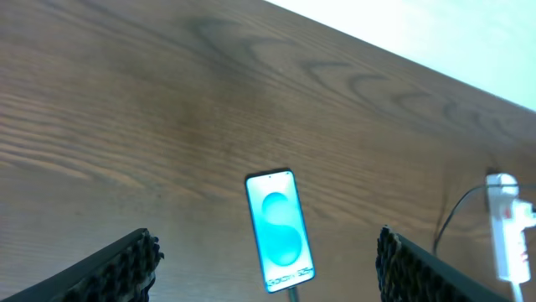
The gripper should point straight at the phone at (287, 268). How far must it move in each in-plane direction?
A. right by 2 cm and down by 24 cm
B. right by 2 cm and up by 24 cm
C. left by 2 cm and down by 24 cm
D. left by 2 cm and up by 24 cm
A

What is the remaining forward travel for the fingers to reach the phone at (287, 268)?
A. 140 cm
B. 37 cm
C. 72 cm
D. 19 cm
D

